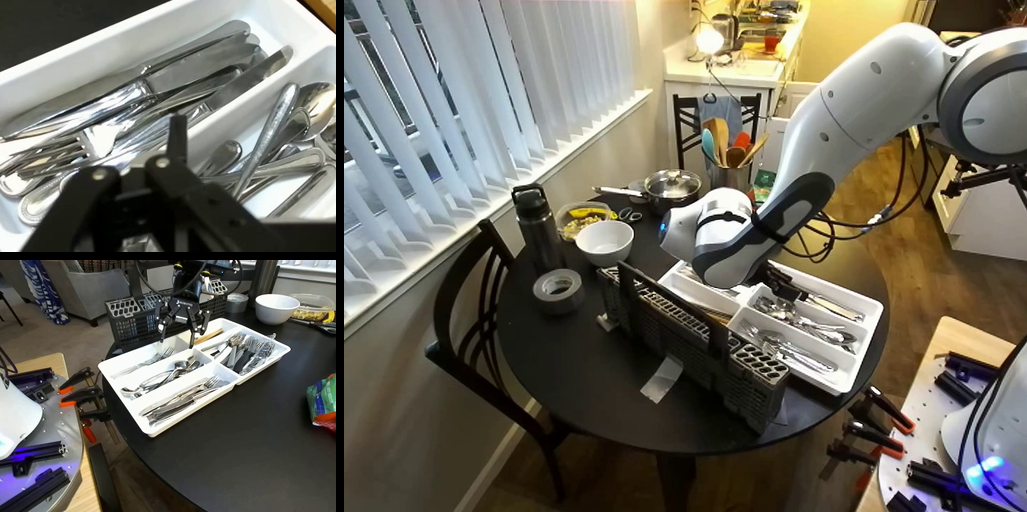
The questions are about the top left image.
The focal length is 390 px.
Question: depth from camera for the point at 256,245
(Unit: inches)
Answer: It's roughly 3.0 inches from the lens.

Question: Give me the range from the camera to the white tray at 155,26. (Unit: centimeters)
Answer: It's 29.0 centimeters away.

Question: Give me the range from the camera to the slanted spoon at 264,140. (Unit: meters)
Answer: It's about 0.288 meters away.

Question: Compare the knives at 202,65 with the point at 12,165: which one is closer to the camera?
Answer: The point at 12,165, by the look of it.

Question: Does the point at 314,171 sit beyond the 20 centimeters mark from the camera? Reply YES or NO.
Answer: YES.

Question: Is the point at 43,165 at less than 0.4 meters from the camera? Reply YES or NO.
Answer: YES.

